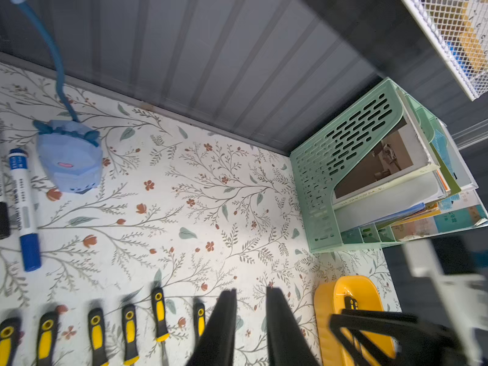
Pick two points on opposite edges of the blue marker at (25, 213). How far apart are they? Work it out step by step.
True size ≈ 14.0 cm
Edges: (16, 148), (33, 270)
Apparent size = √((33 − 16)² + (270 − 148)²) = 123 px
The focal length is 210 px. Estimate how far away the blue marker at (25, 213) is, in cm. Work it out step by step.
Distance = focal length × true size / apparent size = 210 × 14.0 / 123 = 23.9 cm
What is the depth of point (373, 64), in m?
0.379
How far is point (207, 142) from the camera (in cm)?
43.8
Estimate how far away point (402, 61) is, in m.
0.377
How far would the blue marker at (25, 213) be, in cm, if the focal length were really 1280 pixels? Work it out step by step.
Distance = focal length × true size / apparent size = 1280 × 14.0 / 123 = 145.7 cm
